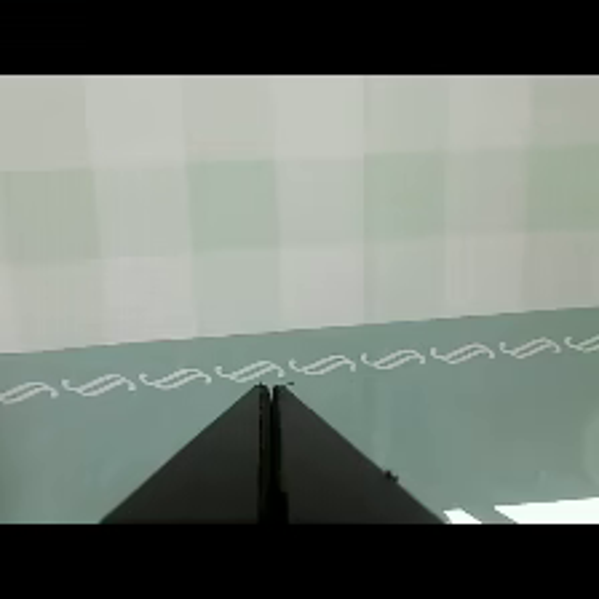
Q1. How far away from the viewer does the spot at pixel (204, 308) sit? Reply in plain English.
A1. Roughly 11.7 in.

Q2. How far away from the viewer does the spot at pixel (153, 102) sit? Reply in plain English.
A2. Roughly 10.8 in.

Q3. How far away from the viewer does the spot at pixel (137, 402) sit? Reply in plain English.
A3. Roughly 11.9 in.

